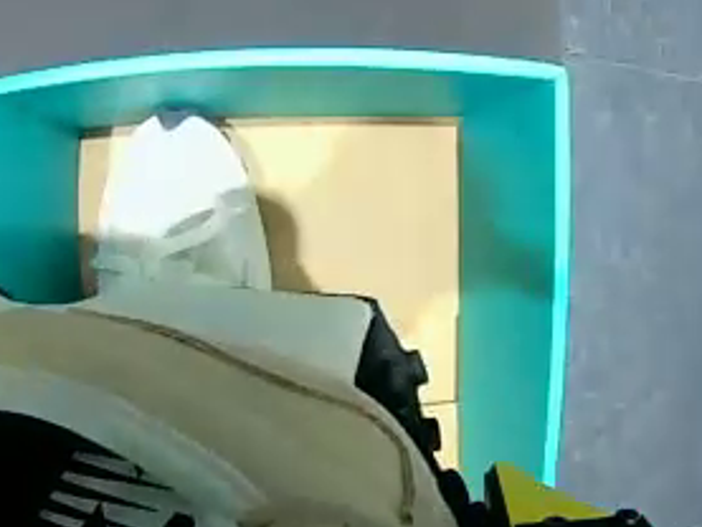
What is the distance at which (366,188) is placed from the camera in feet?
1.211

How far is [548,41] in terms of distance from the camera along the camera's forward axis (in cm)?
38.2

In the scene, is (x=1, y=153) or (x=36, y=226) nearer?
(x=1, y=153)

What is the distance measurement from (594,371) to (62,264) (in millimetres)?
428

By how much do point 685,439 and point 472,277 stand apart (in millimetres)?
318

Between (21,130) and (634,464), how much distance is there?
0.564 m

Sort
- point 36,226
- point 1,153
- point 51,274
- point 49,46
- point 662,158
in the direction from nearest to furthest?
point 1,153
point 36,226
point 51,274
point 49,46
point 662,158

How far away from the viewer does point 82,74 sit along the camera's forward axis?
215 mm

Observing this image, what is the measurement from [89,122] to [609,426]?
1.599 feet

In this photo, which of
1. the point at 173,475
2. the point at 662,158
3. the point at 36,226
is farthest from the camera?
the point at 662,158

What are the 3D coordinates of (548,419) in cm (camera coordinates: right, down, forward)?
(10.2, 8.2, 26.0)

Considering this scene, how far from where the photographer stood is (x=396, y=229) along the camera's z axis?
0.375m

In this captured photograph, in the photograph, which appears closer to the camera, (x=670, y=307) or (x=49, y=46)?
(x=49, y=46)

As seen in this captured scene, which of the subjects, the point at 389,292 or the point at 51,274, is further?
the point at 389,292

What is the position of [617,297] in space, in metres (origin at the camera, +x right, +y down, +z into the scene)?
(0.226, 0.029, 0.419)

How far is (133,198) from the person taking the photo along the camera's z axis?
0.300m

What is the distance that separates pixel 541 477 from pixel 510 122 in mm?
202

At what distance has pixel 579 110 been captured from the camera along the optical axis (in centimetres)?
39.2

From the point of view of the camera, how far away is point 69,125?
319 mm

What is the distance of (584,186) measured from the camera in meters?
0.401

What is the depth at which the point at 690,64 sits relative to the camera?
1.320ft

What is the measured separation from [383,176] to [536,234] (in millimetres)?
132

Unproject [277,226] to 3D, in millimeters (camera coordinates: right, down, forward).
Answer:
(-51, -25, 366)
